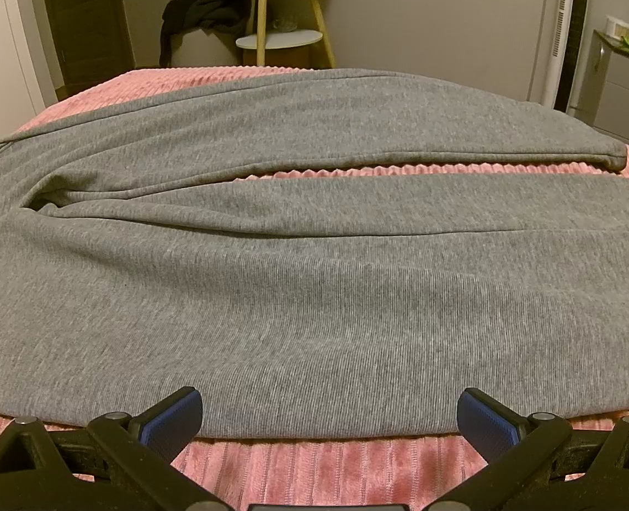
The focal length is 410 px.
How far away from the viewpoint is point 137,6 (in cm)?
205.7

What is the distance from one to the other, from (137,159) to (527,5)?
1.74 metres

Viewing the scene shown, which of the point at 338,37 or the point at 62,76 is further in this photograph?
the point at 62,76

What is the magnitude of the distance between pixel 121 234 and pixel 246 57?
1.64 meters

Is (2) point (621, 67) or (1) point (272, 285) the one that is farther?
(2) point (621, 67)

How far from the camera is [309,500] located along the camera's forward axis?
170mm

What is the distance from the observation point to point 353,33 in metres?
1.77

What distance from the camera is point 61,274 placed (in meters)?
0.29

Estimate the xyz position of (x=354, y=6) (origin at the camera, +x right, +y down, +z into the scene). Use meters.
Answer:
(0.175, -1.180, 1.681)

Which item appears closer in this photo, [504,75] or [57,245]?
[57,245]

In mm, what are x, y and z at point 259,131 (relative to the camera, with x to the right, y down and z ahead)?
(-58, -133, 423)

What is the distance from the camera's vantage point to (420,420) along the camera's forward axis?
18.9cm

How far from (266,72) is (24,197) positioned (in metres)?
0.41

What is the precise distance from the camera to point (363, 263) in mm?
251

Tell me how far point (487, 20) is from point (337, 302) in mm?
1795

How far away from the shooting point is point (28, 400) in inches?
7.81

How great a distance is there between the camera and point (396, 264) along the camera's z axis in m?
0.25

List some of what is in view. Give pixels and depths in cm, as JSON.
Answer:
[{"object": "cuff", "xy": [616, 157], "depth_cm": 35.6}]
